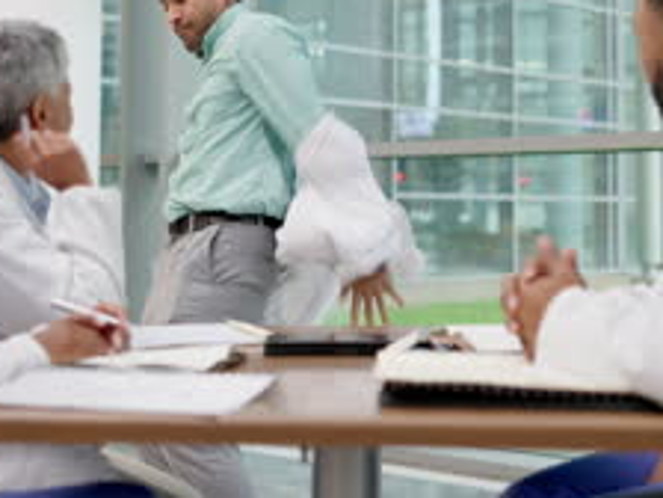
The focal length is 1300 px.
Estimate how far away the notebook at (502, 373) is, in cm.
141.6
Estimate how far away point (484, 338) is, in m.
2.018
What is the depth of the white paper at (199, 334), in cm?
216.2
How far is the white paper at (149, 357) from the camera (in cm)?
184.6
